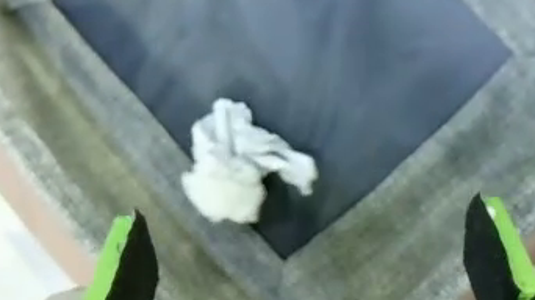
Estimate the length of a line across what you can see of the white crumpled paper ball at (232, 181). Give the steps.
Actual span ≈ 5.5 cm
Edges: (204, 217), (272, 133)
Apparent span = √((272 - 204)² + (217 - 133)²) = 108 px
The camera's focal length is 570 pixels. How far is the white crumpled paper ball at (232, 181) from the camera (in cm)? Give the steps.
Distance from the camera = focal length · actual span / apparent span = 570 · 5.5 / 108 = 29.0 cm
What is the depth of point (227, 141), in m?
0.274
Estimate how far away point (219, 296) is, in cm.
27.2
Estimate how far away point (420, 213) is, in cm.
27.5
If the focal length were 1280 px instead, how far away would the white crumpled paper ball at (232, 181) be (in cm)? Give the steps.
Distance from the camera = focal length · actual span / apparent span = 1280 · 5.5 / 108 = 65.2 cm
